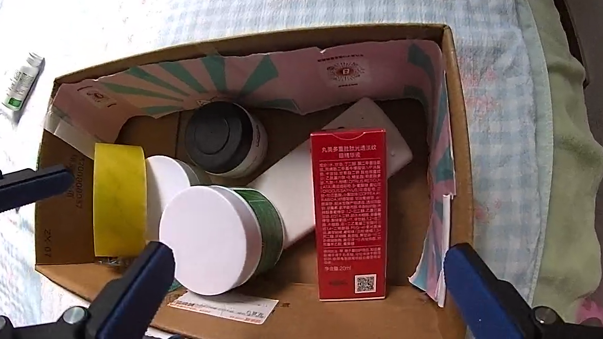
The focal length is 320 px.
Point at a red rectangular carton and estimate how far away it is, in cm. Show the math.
Position in the image: (348, 159)
Endpoints: (315, 215), (386, 213)
Size in the image = √((386 - 315)² + (215 - 213)²) = 71 px
True size ≈ 4.1 cm
Distance = focal length · true size / size in the image = 320 · 4.1 / 71 = 18.5 cm
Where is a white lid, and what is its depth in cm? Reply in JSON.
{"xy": [211, 232], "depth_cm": 18.1}
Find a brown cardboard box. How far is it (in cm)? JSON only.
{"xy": [403, 329], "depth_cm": 14.7}
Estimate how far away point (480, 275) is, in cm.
8.5
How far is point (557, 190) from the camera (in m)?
0.202
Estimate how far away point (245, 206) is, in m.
0.190
